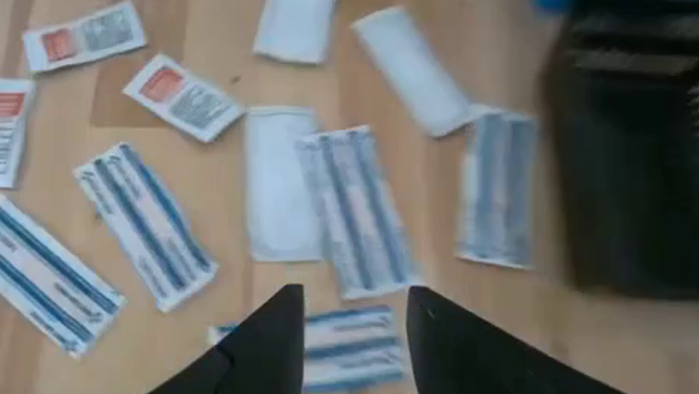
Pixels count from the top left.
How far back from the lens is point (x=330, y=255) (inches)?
About 9.2 inches.

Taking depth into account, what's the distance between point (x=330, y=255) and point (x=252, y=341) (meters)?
About 0.159 meters.

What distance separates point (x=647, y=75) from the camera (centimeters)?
About 29.3 centimeters.

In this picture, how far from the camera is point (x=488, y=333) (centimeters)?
About 8.1 centimeters.

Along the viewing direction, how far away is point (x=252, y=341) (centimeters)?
About 7.5 centimeters.

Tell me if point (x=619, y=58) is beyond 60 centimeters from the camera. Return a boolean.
False

